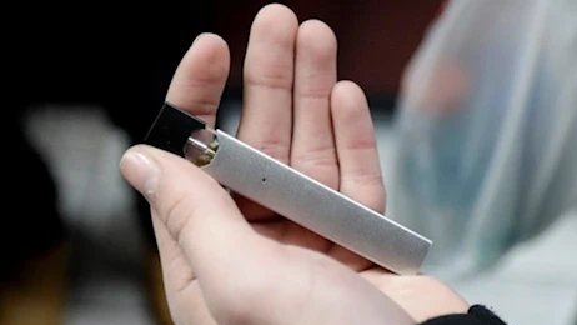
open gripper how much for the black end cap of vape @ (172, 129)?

~1.6 cm

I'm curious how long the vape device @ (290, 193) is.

~9.2 cm

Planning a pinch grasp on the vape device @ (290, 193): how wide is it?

~1.4 cm

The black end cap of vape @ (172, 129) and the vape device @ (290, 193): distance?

~4.0 cm

